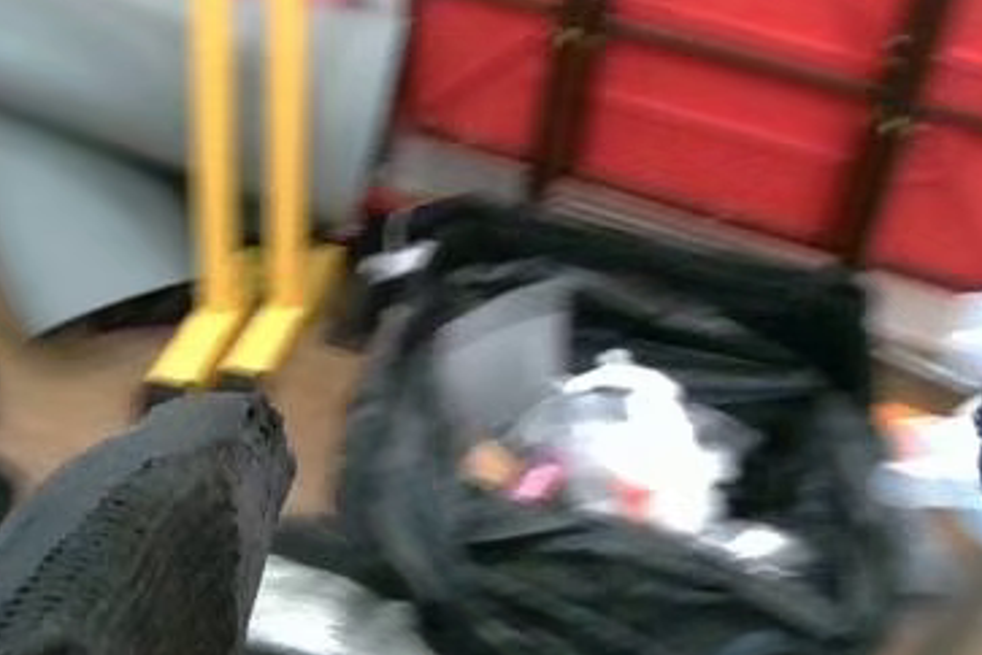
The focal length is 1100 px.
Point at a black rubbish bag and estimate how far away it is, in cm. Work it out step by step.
Location: (612, 626)
Edge pixels: (348, 435), (888, 537)
Apparent size = √((888 - 348)² + (537 - 435)²) = 550 px
Physical size ≈ 46.5 cm
Depth = focal length × physical size / apparent size = 1100 × 46.5 / 550 = 93.0 cm
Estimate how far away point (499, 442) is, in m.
1.072
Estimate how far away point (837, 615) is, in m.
0.872
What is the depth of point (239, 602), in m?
0.090
